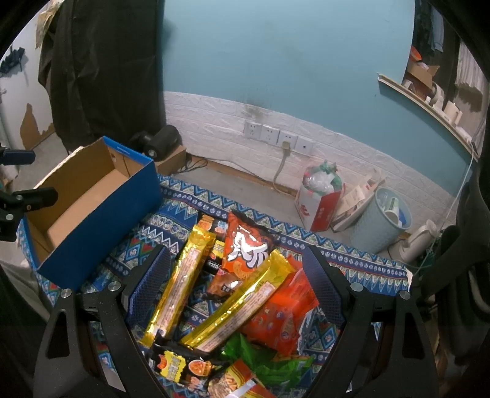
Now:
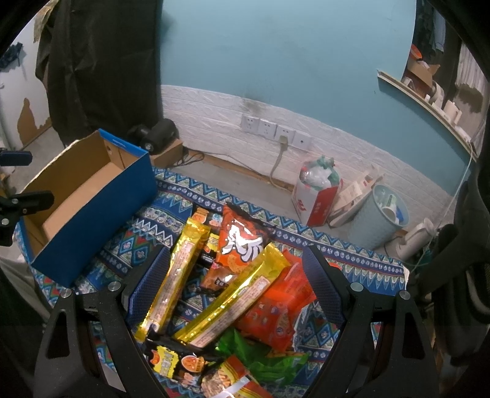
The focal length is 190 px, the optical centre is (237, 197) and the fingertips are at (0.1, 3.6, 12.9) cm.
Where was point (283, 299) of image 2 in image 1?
[288, 304]
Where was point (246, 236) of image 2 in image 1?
[251, 242]
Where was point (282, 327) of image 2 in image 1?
[287, 331]
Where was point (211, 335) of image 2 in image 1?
[218, 340]
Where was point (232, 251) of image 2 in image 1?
[237, 257]
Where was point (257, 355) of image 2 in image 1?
[262, 359]
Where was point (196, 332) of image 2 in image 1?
[203, 337]
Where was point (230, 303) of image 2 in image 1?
[236, 309]
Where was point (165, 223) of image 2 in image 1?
[171, 230]
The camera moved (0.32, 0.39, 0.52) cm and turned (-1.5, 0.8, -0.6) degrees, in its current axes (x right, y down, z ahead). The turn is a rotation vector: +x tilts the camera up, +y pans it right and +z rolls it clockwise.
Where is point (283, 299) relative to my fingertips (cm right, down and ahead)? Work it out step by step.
In image 1: (288, 304)
Lens distortion: too large to triangulate
Depth by eye ≈ 21.1 cm
Right of the camera ≈ 5.8 cm
Down from the camera ≈ 13.0 cm
From the fingertips = (right, down, depth) - fingertips = (5.8, 13.0, 21.1) - (0.1, 3.6, 12.9) = (5.7, 9.4, 8.2) cm
Between the fingers? no
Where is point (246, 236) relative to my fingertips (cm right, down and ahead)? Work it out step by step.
In image 1: (251, 242)
Lens distortion: small
Corrected for the turn = (251, 242) rotated by (1.5, -0.8, 0.6) degrees = (248, 237)
Shift in x = 248 - 246 = 2 px, too small to triangulate
Depth by eye ≈ 28.8 cm
Right of the camera = (x - centre x) × depth / focal length = (246 - 237) × 28.8 / 190 = 1.4 cm
Down from the camera = (y - centre y) × depth / focal length = (236 - 197) × 28.8 / 190 = 5.9 cm
From the fingertips = (right, down, depth) - fingertips = (1.4, 5.9, 28.8) - (0.1, 3.6, 12.9) = (1.3, 2.3, 15.9) cm
Between the fingers? no
